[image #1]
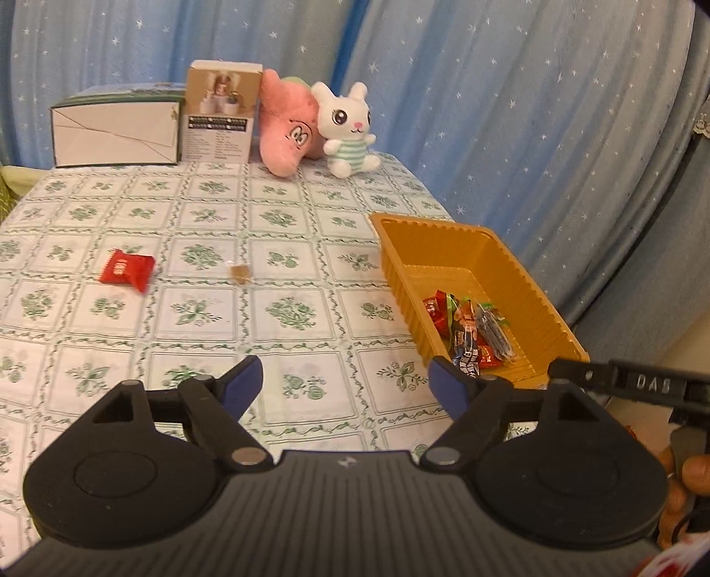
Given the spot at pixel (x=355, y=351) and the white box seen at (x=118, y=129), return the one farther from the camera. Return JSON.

{"value": "white box seen at (x=118, y=129)"}

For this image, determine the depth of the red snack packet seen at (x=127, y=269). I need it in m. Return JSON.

{"value_m": 0.295}

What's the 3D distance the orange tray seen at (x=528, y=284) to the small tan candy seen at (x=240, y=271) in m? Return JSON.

{"value_m": 0.368}

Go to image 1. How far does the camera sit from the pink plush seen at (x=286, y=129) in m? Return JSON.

{"value_m": 0.560}

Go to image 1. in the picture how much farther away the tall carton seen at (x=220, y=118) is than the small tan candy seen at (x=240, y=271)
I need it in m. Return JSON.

{"value_m": 0.149}

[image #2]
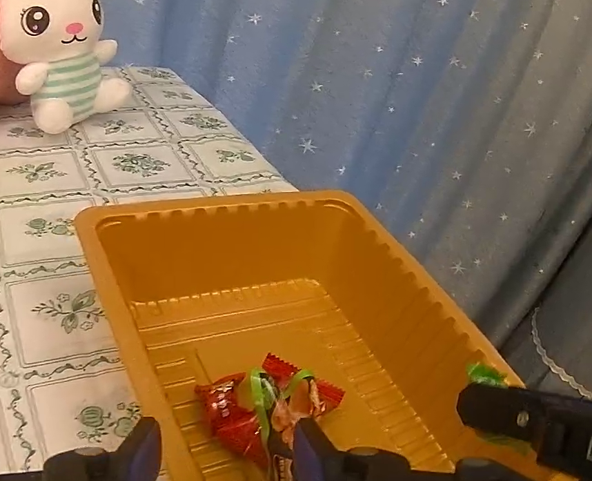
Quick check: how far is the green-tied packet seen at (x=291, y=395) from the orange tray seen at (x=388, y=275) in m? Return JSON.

{"value_m": 0.138}

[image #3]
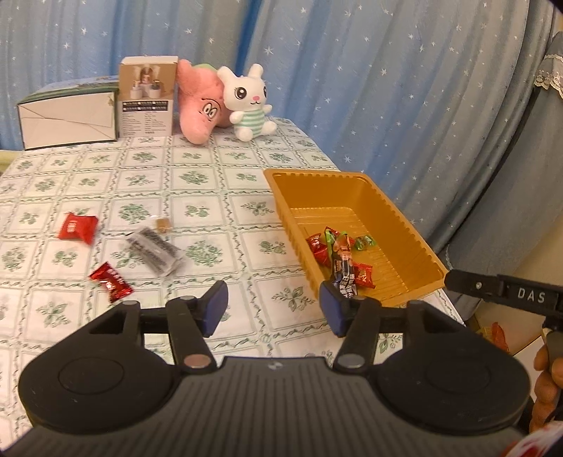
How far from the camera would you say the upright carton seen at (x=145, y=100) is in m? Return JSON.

{"value_m": 0.492}

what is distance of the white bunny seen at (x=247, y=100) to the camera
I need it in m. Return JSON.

{"value_m": 0.556}

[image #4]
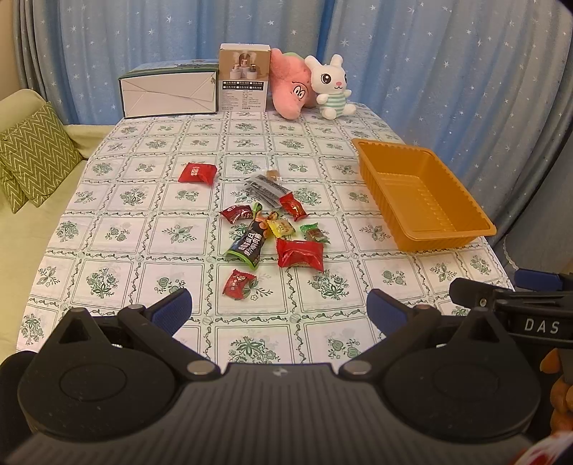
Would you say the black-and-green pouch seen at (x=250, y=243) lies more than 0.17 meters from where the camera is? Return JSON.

{"value": true}

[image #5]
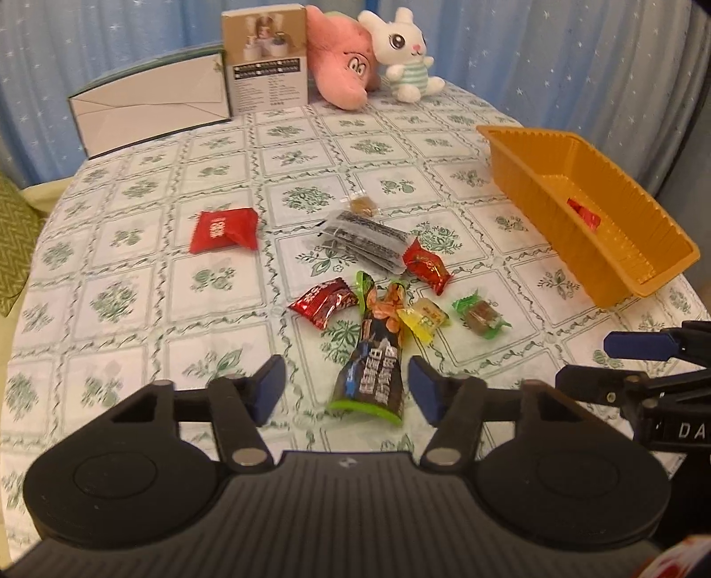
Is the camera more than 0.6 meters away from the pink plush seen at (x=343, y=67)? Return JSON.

{"value": false}

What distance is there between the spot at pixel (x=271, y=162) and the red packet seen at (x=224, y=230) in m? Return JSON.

{"value_m": 0.147}

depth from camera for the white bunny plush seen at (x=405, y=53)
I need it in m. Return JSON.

{"value_m": 0.465}

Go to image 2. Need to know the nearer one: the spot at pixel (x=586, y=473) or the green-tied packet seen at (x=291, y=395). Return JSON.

{"value": "spot at pixel (x=586, y=473)"}

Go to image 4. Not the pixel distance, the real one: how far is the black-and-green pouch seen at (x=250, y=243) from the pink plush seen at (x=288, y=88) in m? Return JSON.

{"value_m": 0.505}

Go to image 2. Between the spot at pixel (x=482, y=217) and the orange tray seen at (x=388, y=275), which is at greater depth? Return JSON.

{"value": "spot at pixel (x=482, y=217)"}

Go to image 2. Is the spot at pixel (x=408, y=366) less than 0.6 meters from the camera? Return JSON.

{"value": true}

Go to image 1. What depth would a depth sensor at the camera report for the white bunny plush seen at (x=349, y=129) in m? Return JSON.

{"value_m": 0.565}

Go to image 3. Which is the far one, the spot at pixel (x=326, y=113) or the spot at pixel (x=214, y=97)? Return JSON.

{"value": "spot at pixel (x=326, y=113)"}

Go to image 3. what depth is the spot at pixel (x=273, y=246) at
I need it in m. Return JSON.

{"value_m": 0.381}

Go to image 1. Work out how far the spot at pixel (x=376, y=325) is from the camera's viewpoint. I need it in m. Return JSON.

{"value_m": 0.365}

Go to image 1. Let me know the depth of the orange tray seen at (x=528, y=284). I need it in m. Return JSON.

{"value_m": 0.401}

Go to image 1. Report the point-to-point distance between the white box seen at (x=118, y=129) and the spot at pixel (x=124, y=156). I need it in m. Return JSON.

{"value_m": 0.053}

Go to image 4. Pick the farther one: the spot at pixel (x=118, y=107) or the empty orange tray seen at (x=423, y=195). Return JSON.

{"value": "spot at pixel (x=118, y=107)"}

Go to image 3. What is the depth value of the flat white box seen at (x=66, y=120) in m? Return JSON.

{"value_m": 0.419}

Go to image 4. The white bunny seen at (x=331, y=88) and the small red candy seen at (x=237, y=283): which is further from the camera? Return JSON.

{"value": "white bunny"}

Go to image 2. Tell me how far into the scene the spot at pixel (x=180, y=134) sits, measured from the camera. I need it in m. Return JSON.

{"value_m": 0.543}

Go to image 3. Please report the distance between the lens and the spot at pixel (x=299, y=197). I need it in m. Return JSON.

{"value_m": 0.451}

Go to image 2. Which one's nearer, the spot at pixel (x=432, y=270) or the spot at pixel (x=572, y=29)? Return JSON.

{"value": "spot at pixel (x=572, y=29)"}

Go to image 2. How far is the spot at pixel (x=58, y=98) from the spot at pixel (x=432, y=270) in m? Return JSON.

{"value_m": 0.958}

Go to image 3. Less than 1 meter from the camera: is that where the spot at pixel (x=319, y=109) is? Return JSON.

{"value": true}

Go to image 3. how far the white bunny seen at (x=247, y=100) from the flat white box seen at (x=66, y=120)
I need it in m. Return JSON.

{"value_m": 0.432}

